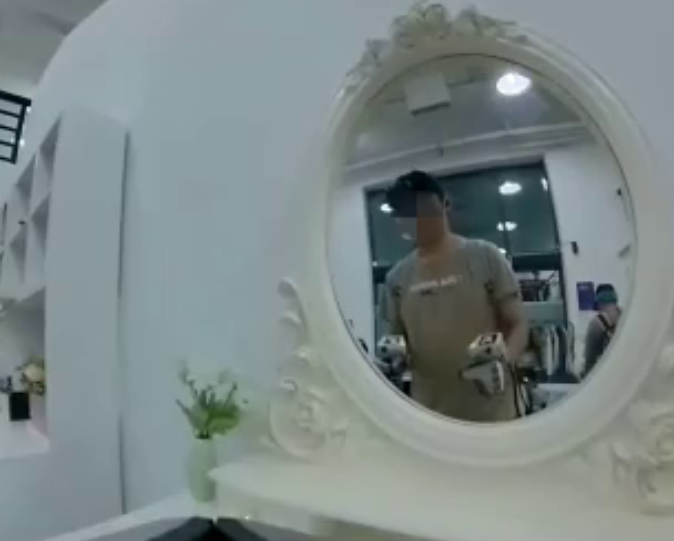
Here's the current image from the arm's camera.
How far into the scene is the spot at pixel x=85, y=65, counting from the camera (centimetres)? about 169.8 cm
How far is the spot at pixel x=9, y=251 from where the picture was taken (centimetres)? about 112.1 cm
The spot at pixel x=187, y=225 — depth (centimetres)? about 85.6 cm
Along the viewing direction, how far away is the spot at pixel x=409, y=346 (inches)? about 21.7 in
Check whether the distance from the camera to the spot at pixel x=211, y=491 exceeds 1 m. no
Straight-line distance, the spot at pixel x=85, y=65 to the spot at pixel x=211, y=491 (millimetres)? about 2563 mm
